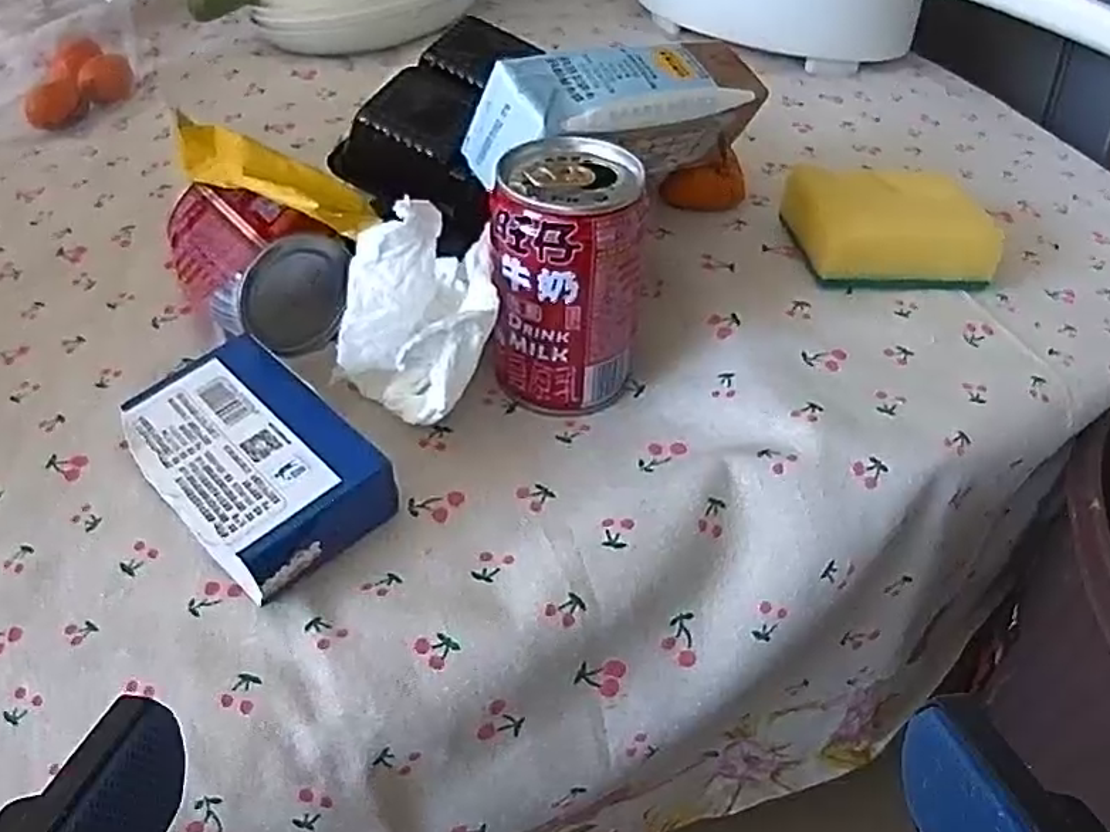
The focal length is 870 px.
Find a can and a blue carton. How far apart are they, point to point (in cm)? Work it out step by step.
Can: at (571, 198), depth ≈ 25.9 cm
Blue carton: at (263, 473), depth ≈ 25.4 cm
Difference in the image plane ≈ 12.6 cm
Depth difference = 25.9 - 25.4 = 0.5 cm
Total distance = √(difference in the image plane² + depth difference²) = √(12.6² + 0.5²) = 12.6 cm
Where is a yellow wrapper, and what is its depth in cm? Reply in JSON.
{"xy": [223, 159], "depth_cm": 31.6}
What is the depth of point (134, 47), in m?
0.51
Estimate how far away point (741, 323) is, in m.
0.33
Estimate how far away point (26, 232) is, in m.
0.39
